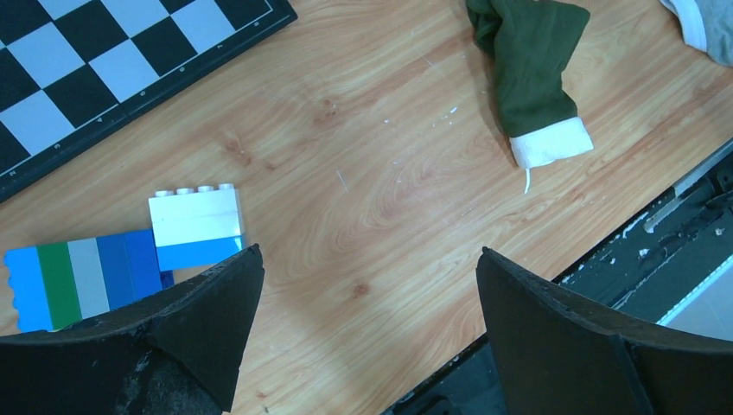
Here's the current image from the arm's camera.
what depth is the spot at pixel [120, 237] at
(Unit: metres) Format: JSON
=> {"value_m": 0.280}
Out of the spot at pixel [442, 94] and the spot at pixel [238, 35], which is closer in? Format: JSON
=> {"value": "spot at pixel [238, 35]"}
Estimate how far from the lens the spot at pixel [697, 60] is. (Unit: metres) Format: JSON
=> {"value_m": 0.438}
What is the distance between the camera and the spot at pixel [162, 299]? (Unit: metres) Format: JSON
=> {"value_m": 0.091}
What is the true 3D distance from the spot at pixel [664, 341] to the spot at pixel [442, 94]? (Unit: metres) Format: JSON
=> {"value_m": 0.332}
The spot at pixel [664, 341]: more than 0.04m from the lens or not? Format: JSON
=> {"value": true}
